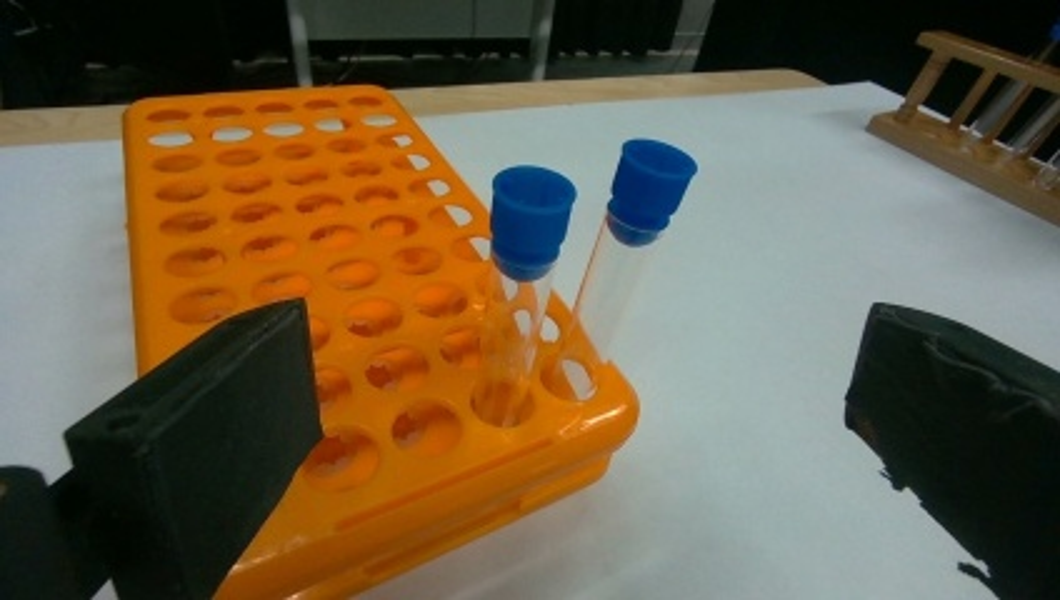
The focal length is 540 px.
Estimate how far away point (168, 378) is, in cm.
6.2
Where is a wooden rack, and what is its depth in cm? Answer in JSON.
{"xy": [1003, 168], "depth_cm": 43.0}
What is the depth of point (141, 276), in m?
0.17
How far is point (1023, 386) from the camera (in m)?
0.06
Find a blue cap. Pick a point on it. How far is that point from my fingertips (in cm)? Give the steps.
Where the fingertips would meet: pixel (576, 336), depth ≈ 11.4 cm
Blue cap: pixel (536, 193), depth ≈ 10.8 cm
Forward = object depth - fingertip depth = 10.8 - 11.4 = -0.6 cm
Right of the fingertips ≈ -0.8 cm
Down from the fingertips ≈ -2.9 cm
Distance = sqrt(forward^2 + right^2 + down^2) = sqrt((-0.6)^2 + (-0.8)^2 + (-2.9)^2) = 3.1 cm
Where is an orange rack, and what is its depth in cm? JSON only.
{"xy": [298, 198], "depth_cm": 21.1}
